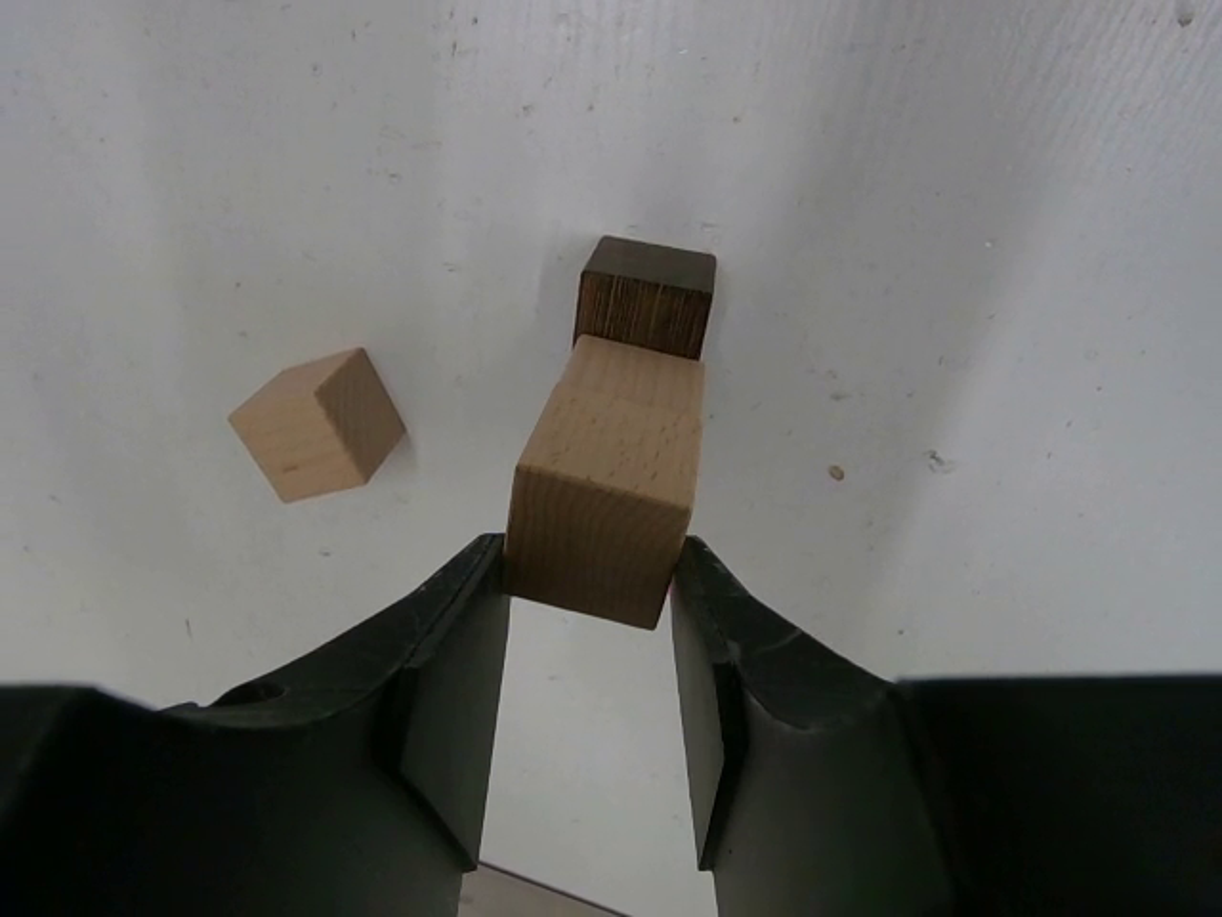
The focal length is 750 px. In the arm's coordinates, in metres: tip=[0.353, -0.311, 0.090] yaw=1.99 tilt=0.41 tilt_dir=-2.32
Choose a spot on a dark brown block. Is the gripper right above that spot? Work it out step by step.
Dark brown block: at (646, 295)
Spot straight below the gripper: (586, 550)
Gap right in the picture ≈ 0.005 m
Gap up in the picture ≈ 0.039 m
Picture right, in the arm's axes = (cos(yaw), sin(yaw)) = (cos(1.99), sin(1.99)) = (-0.407, 0.913)
Picture up, in the arm's axes = (-sin(yaw), cos(yaw)) = (-0.913, -0.407)
Move = gap right × picture right + gap up × picture up = 0.005 × (-0.407, 0.913) + 0.039 × (-0.913, -0.407) = (-0.038, -0.011) m
New position = tip + move = (0.353, -0.311) + (-0.038, -0.011) = (0.315, -0.322) m
Distance to move = √((-0.038)² + (-0.011)²) = 0.040 m
Lined up (within 0.02 m)? 0.040 ≥ 0.02, so no
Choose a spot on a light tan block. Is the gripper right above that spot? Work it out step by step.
Light tan block: at (604, 478)
Spot straight below the gripper: (586, 550)
Gap right in the picture ≈ 0.006 m
Gap up in the picture ≈ 0.025 m
Picture right, in the arm's axes = (cos(yaw), sin(yaw)) = (cos(1.99), sin(1.99)) = (-0.407, 0.913)
Picture up, in the arm's axes = (-sin(yaw), cos(yaw)) = (-0.913, -0.407)
Move = gap right × picture right + gap up × picture up = 0.006 × (-0.407, 0.913) + 0.025 × (-0.913, -0.407) = (-0.025, -0.005) m
New position = tip + move = (0.353, -0.311) + (-0.025, -0.005) = (0.328, -0.316) m
Distance to move = √((-0.025)² + (-0.005)²) = 0.025 m
Lined up (within 0.02 m)? 0.025 ≥ 0.02, so no
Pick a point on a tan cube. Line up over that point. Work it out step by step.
Tan cube: at (319, 428)
Spot straight below the gripper: (586, 550)
Gap right in the picture ≈ -0.081 m
Gap up in the picture ≈ 0.001 m
Picture right, in the arm's axes = (cos(yaw), sin(yaw)) = (cos(1.99), sin(1.99)) = (-0.407, 0.913)
Picture up, in the arm's axes = (-sin(yaw), cos(yaw)) = (-0.913, -0.407)
Move = gap right × picture right + gap up × picture up = -0.081 × (-0.407, 0.913) + 0.001 × (-0.913, -0.407) = (0.032, -0.074) m
New position = tip + move = (0.353, -0.311) + (0.032, -0.074) = (0.385, -0.385) m
Distance to move = √(0.032² + (-0.074)²) = 0.081 m
Lined up before moving (within 0.02 m)? 0.081 ≥ 0.02, so no
